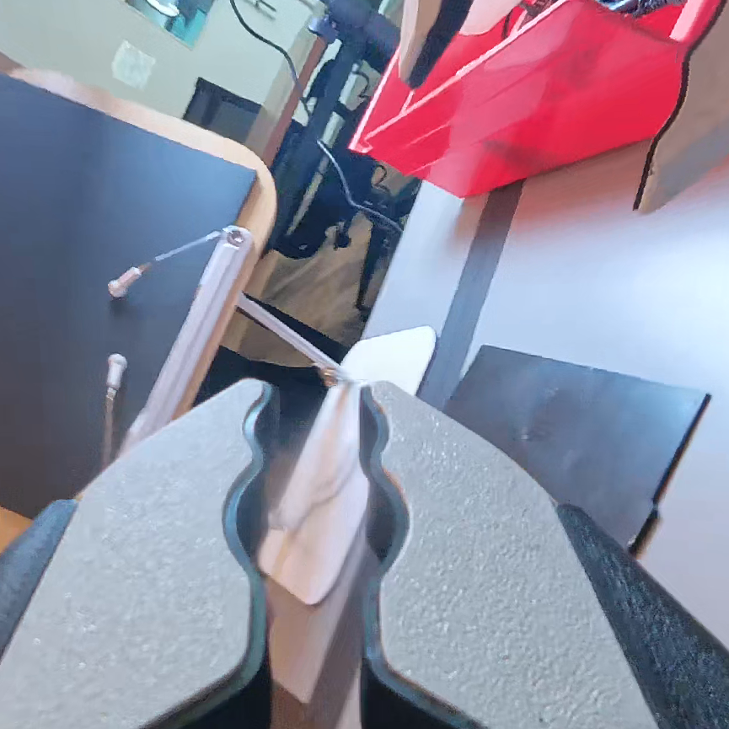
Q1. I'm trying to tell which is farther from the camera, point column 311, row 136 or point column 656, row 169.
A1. Point column 311, row 136.

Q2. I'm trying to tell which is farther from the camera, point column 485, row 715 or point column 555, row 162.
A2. Point column 555, row 162.

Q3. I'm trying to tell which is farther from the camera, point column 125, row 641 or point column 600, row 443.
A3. Point column 600, row 443.

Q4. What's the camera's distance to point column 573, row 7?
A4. 31.7 cm.

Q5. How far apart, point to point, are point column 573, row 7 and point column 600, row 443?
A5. 18.9 cm.

